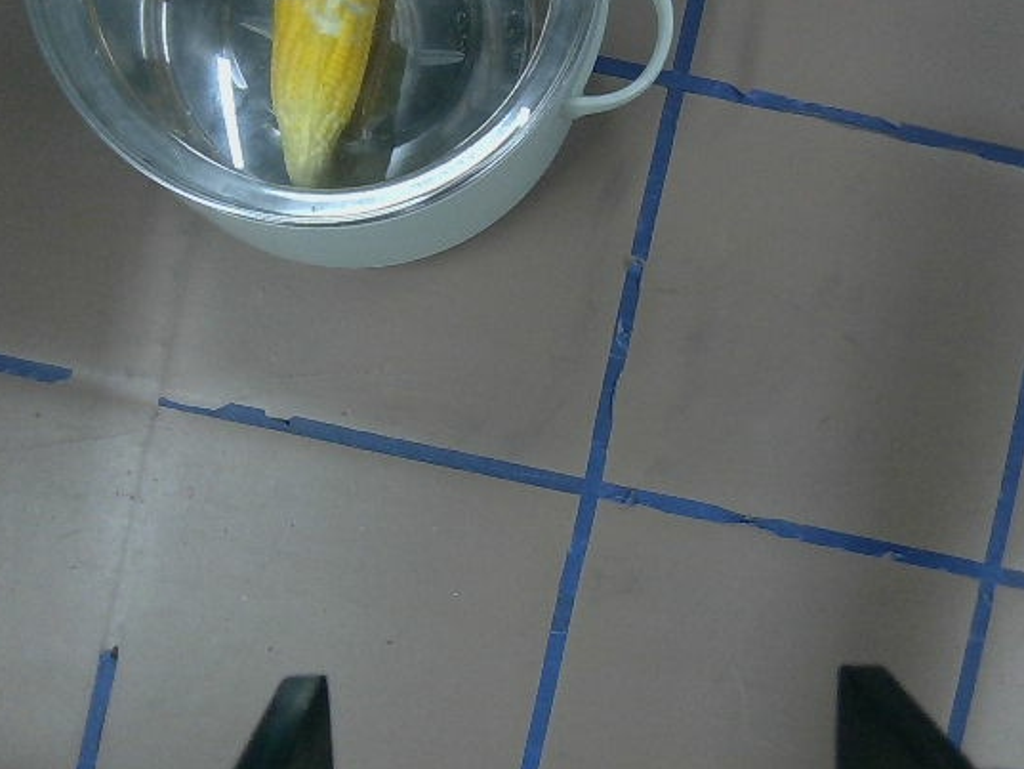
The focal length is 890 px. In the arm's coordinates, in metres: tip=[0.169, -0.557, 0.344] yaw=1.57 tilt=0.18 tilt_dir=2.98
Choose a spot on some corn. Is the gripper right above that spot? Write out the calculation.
Corn: at (325, 29)
Where the gripper would land: (521, 513)
Offset right in the picture ≈ -0.086 m
Offset up in the picture ≈ 0.233 m
Picture right, in the arm's axes = (cos(yaw), sin(yaw)) = (cos(1.57), sin(1.57)) = (0.001, 1.000)
Picture up, in the arm's axes = (-sin(yaw), cos(yaw)) = (-1.000, 0.001)
Move = offset right * picture right + offset up * picture up = -0.086 * (0.001, 1.000) + 0.233 * (-1.000, 0.001) = (-0.233, -0.086) m
New position = tip + move = (0.169, -0.557) + (-0.233, -0.086) = (-0.064, -0.643) m
Distance to move = sqrt((-0.233)^2 + (-0.086)^2) = 0.248 m
Lined up (within 0.02 m)? 0.248 >= 0.02, so no
